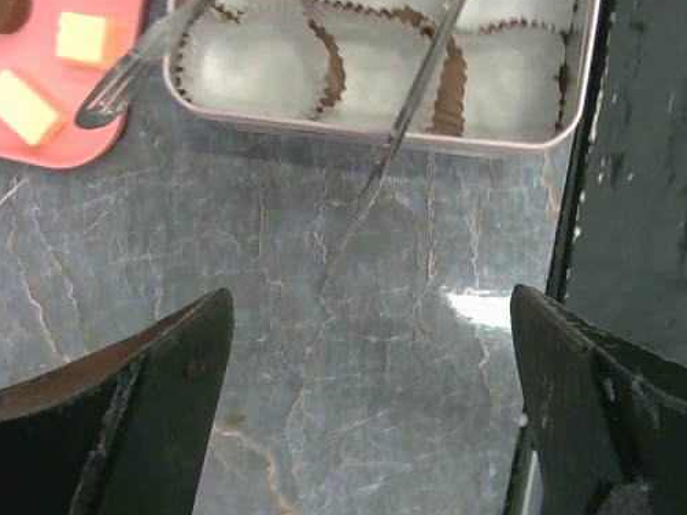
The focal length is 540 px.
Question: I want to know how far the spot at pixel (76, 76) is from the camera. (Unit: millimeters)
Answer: Roughly 288mm from the viewpoint.

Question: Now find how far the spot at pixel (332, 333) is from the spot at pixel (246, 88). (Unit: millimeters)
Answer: roughly 139mm

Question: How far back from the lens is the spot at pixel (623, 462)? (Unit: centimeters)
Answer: 8.1cm from the camera.

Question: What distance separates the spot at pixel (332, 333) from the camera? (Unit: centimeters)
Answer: The spot at pixel (332, 333) sits about 30.0cm away.

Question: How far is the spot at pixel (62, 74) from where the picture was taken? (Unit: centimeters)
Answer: 28.9cm, roughly.

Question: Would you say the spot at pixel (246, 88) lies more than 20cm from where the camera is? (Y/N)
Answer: Y

